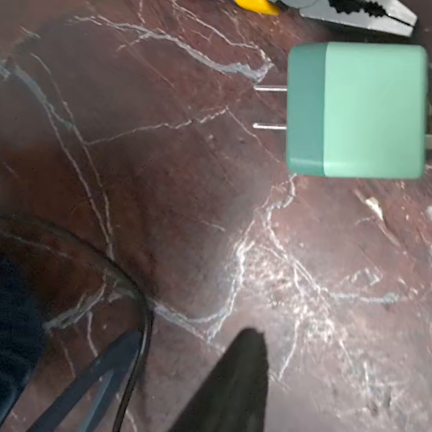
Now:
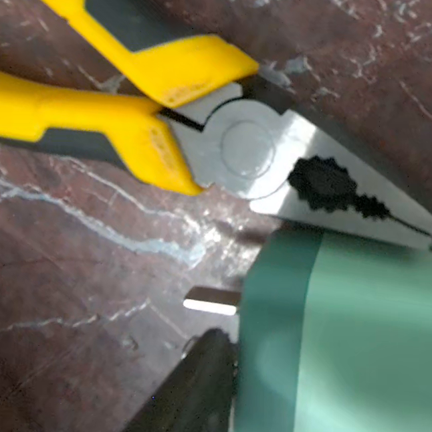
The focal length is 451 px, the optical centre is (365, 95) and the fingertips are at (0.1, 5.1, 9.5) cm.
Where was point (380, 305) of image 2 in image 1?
[375, 55]
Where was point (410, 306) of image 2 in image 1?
[394, 56]
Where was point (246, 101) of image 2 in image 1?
out of view
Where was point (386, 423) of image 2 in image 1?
[382, 132]
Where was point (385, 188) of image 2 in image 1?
out of view
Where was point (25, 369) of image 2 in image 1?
[139, 161]
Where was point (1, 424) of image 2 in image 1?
[119, 205]
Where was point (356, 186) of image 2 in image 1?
out of view
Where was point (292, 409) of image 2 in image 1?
[322, 130]
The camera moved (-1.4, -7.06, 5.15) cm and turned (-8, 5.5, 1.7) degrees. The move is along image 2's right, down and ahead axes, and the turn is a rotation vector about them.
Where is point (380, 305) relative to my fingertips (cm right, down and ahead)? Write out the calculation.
Match in image 1: (375, 55)
Lens distortion: small
Corrected for the turn = (375, 55) rotated by (8, -5.5, -1.7) degrees = (329, -10)
Disparity in y = -10 - 305 = -315 px
Pixels from centre = -10 - 95 = -105 px
Depth = (focal length * move down - pixels from centre * move ahead) / disparity = (451 * (-7.06) - (-105) * 5.15) / (-315) = (-3184.06 - (-540.75)) / (-315) = -2643.31 / (-315) = 8.4 cm
Right of the camera: about 0.3 cm
Down from the camera: about 3.6 cm
From the fingertips = (right, down, depth) - fingertips = (0.3, 3.6, 8.4) - (0.1, 5.1, 9.5) = (0.2, -1.5, -1.1) cm
If I closed now, would that point be between the fingertips? maybe
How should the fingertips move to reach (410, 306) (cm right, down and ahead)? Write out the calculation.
Match in image 1: (394, 56)
Lens distortion: small
Corrected for the turn = (394, 56) rotated by (8, -5.5, -1.7) degrees = (349, -9)
Disparity in y = -9 - 306 = -315 px
Pixels from centre = -9 - 95 = -104 px
Depth = (focal length * move down - pixels from centre * move ahead) / disparity = (451 * (-7.06) - (-104) * 5.15) / (-315) = (-3184.06 - (-535.6)) / (-315) = -2648.46 / (-315) = 8.4 cm
Right of the camera: about 0.8 cm
Down from the camera: about 3.7 cm
From the fingertips = (right, down, depth) - fingertips = (0.8, 3.7, 8.4) - (0.1, 5.1, 9.5) = (0.7, -1.4, -1.1) cm
If I closed now, would that point be between the fingertips? maybe
